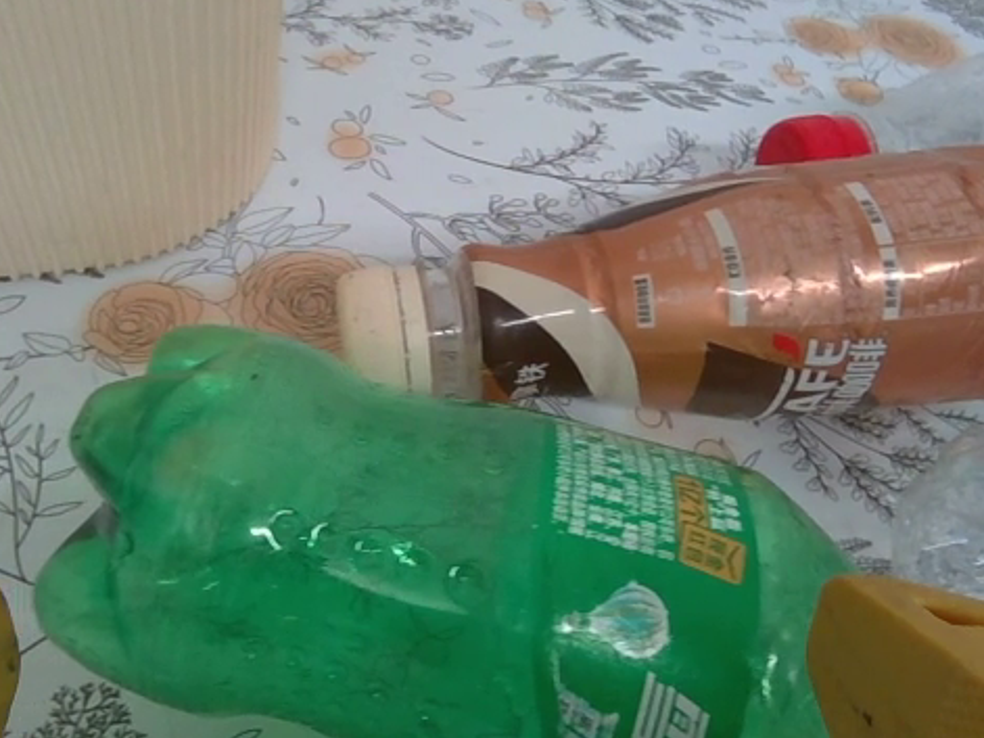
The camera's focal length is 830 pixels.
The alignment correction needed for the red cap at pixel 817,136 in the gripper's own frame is 11.2 cm right and 2.0 cm up.
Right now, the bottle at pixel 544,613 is 2.2 cm from the gripper tips.
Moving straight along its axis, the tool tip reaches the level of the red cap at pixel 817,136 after 15.4 cm.
